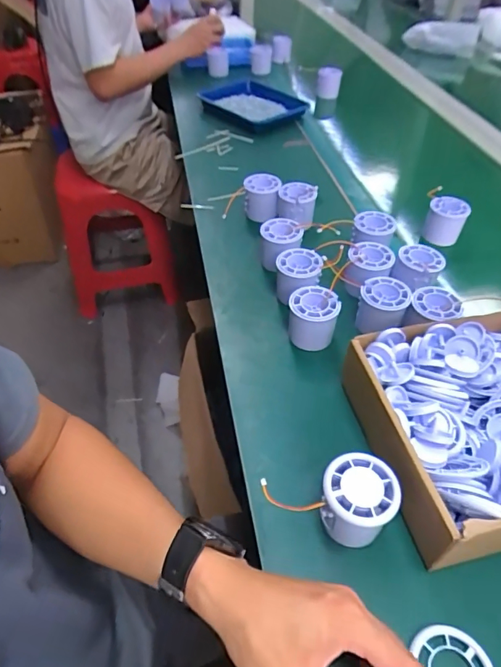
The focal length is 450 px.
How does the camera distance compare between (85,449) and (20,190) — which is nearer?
(85,449)

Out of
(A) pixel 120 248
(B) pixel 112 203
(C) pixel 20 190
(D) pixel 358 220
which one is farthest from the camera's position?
(A) pixel 120 248

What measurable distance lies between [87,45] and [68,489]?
1001 millimetres

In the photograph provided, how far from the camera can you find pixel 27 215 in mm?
1481

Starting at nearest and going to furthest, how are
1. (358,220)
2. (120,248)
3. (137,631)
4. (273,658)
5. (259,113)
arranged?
(273,658)
(137,631)
(358,220)
(259,113)
(120,248)

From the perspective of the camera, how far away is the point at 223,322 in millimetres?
540

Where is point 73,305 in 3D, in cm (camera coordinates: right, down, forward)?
(-61.0, -9.7, 154.6)

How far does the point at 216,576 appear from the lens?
11.83 inches

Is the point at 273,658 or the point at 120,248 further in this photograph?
the point at 120,248

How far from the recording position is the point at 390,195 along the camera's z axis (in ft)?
6.254

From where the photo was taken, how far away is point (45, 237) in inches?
60.66

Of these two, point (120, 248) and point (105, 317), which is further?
point (120, 248)

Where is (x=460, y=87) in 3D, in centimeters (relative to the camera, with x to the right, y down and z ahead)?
(60.8, -71.2, 130.1)

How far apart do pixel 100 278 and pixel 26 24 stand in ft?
4.963

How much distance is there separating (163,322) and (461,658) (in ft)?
4.756

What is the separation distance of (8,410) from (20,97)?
1.586 meters

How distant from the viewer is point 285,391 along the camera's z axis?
1.588ft

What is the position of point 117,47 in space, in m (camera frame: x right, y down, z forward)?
(-0.296, -0.639, 1.002)

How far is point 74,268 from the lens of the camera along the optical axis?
1.456 metres

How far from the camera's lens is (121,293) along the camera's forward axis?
1712 mm

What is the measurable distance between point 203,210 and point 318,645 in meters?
0.599

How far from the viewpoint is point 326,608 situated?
273 mm

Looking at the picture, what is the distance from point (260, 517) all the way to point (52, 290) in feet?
4.633
